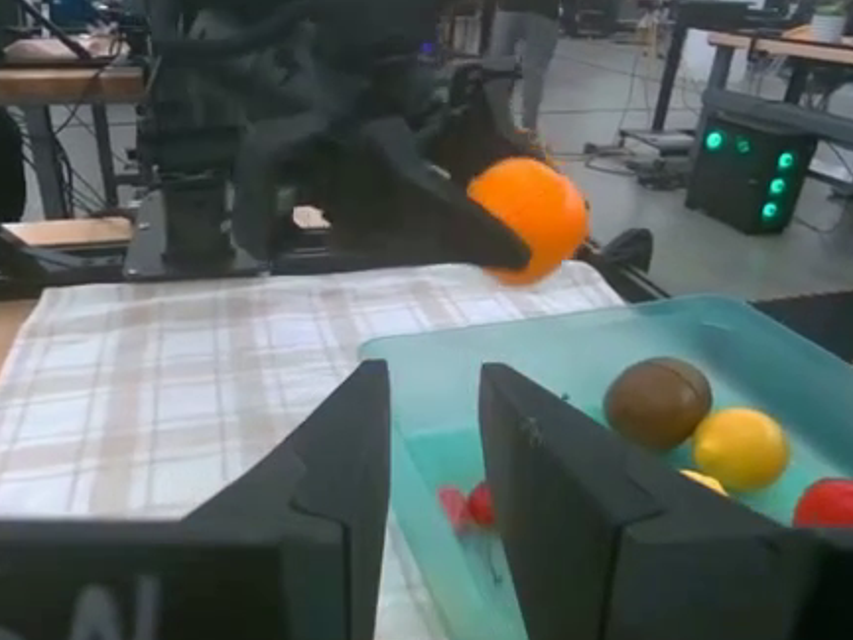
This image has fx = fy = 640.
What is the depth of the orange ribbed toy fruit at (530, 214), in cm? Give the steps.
Physical span: about 5.0 cm
Edge pixels: (517, 158), (546, 275)
Apparent span = sqrt((546 - 517)^2 + (275 - 158)^2) = 121 px
Depth = focal length * physical span / apparent span = 640 * 5.0 / 121 = 26.4 cm
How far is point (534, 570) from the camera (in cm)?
8.1
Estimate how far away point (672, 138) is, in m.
3.987
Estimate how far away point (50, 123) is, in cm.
169.8
